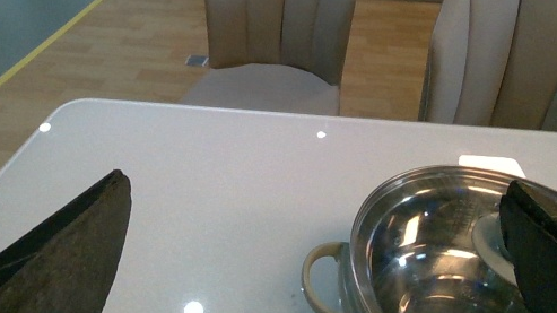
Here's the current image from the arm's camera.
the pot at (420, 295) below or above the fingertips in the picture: Below.
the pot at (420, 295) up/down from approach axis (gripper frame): Down by 0.297 m.
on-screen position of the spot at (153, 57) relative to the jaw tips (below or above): Above.
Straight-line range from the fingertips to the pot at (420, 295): 0.375 m.
